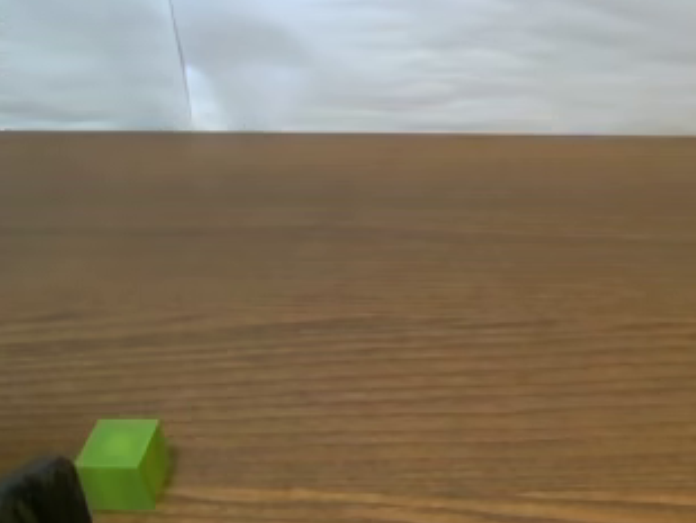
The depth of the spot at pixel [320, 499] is 30.9 centimeters.
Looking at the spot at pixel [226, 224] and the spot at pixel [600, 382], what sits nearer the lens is the spot at pixel [600, 382].
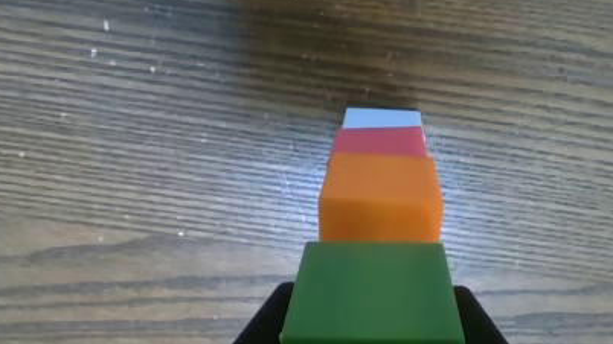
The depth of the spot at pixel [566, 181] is 17.3 centimeters.
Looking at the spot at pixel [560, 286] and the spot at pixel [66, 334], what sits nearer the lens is the spot at pixel [560, 286].
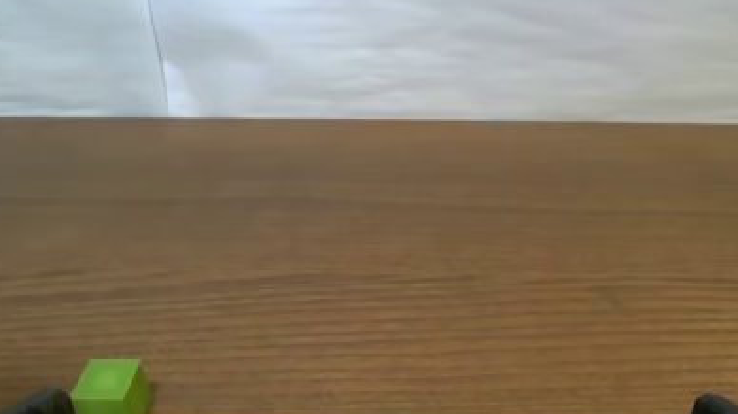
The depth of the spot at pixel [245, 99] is 63.8 centimeters.
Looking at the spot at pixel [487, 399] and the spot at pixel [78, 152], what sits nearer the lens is the spot at pixel [487, 399].
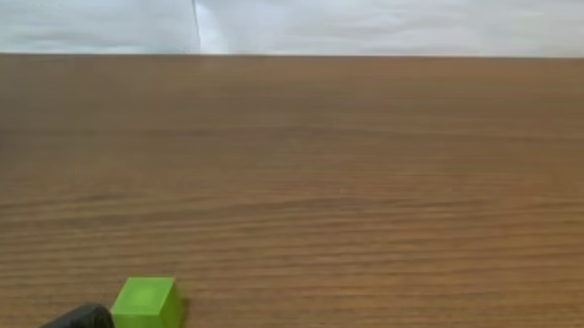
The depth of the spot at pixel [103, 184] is 46.3 centimeters.
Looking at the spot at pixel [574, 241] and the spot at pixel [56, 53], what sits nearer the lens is the spot at pixel [574, 241].
